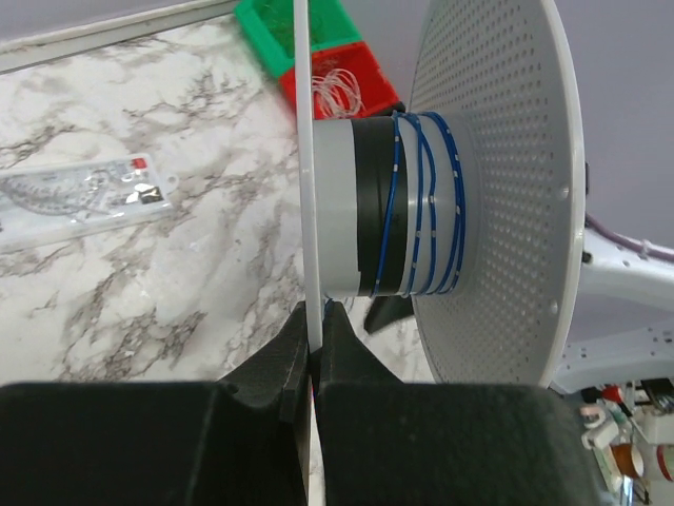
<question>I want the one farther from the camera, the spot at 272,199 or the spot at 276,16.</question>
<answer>spot at 276,16</answer>
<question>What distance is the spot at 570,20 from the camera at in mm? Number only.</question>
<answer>619</answer>
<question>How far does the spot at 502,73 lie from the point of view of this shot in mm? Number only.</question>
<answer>136</answer>
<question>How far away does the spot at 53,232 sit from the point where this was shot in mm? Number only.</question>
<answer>411</answer>
